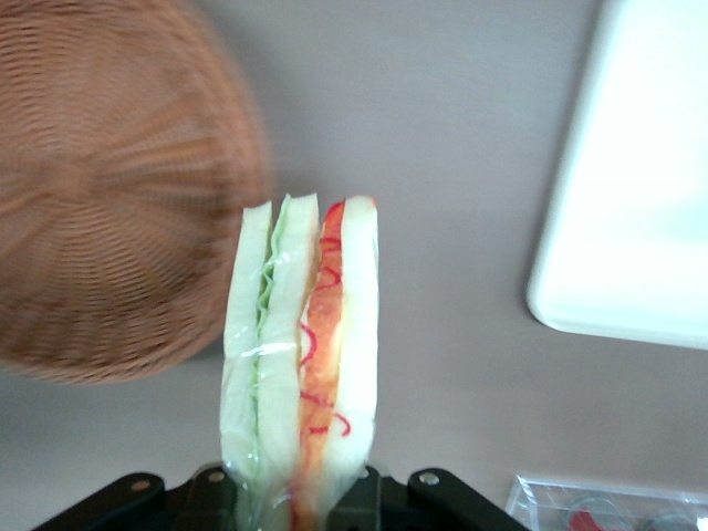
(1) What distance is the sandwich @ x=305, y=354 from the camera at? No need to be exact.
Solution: Approximately 112 millimeters.
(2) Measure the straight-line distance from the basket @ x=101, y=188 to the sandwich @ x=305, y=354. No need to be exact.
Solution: Approximately 284 millimeters.
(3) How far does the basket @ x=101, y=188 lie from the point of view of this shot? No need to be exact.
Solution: Approximately 318 millimeters.
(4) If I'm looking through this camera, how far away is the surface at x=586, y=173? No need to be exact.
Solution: Approximately 323 millimeters.
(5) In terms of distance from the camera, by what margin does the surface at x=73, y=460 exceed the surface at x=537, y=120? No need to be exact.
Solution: Approximately 98 millimeters.
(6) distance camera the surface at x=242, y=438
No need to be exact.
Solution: Approximately 109 millimeters.
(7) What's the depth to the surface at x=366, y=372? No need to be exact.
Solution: Approximately 114 millimeters.
